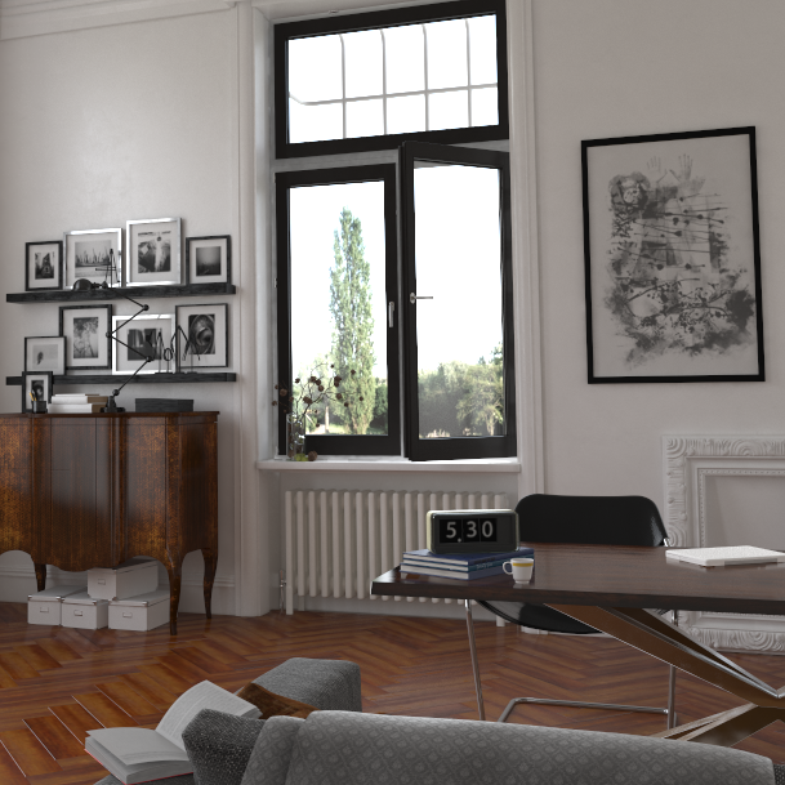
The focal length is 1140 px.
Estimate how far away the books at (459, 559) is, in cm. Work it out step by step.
Edge pixels: (402, 559), (533, 557)
Real size ≈ 40.8 cm
Size in pixels = √((533 − 402)² + (559 − 557)²) = 131 px
Distance from the camera = focal length × real size / size in pixels = 1140 × 40.8 / 131 = 355.1 cm
